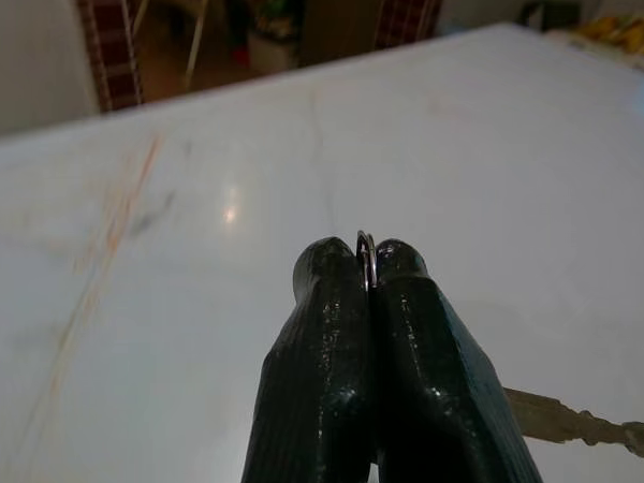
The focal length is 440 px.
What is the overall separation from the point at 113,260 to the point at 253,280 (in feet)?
0.21

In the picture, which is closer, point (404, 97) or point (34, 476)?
point (34, 476)

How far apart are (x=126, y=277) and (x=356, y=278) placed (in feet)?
0.48

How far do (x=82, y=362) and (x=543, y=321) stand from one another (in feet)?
0.65

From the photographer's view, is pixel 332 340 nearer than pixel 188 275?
Yes

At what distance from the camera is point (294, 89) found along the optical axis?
369 mm

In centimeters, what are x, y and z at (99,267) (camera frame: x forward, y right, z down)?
(19.5, -9.9, 1.2)

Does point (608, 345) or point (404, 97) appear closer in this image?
point (608, 345)

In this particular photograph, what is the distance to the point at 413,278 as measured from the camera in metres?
0.08

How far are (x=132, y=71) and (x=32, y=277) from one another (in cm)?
66.3

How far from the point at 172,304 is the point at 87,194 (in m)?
0.09

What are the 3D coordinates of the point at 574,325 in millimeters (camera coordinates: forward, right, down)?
(207, 121, 40)

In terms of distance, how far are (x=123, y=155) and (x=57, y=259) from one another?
0.09 metres

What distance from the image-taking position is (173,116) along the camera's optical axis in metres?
0.30

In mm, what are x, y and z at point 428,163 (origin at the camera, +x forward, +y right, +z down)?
(304, 75, -54)

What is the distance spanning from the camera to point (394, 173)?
0.29m

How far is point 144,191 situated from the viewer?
0.784 feet

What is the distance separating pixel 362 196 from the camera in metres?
0.26

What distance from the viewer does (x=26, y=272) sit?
0.19m

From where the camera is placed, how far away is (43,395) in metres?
0.15

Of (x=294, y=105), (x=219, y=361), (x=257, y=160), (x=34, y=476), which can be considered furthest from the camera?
(x=294, y=105)

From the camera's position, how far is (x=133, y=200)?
0.23 m

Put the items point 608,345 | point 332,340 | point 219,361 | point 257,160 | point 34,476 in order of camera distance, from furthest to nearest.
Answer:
point 257,160, point 608,345, point 219,361, point 34,476, point 332,340
